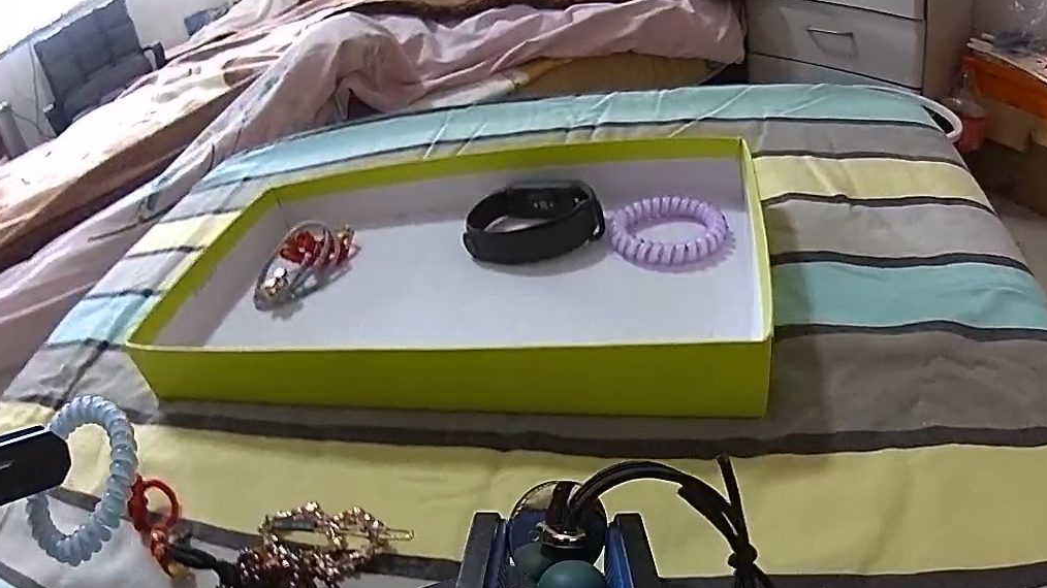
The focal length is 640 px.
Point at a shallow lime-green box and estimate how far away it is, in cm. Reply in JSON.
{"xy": [644, 351], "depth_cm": 18.8}
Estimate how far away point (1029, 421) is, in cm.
17.3
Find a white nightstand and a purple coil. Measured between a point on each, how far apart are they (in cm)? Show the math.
White nightstand: pixel (856, 2), depth ≈ 90.9 cm
Purple coil: pixel (649, 211), depth ≈ 29.4 cm
Difference in the image plane ≈ 78.4 cm
Depth difference = 90.9 - 29.4 = 61.5 cm
Straight-line distance = √(difference in the image plane² + depth difference²) = √(78.4² + 61.5²) = 99.6 cm
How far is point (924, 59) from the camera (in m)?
0.903
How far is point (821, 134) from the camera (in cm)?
33.9
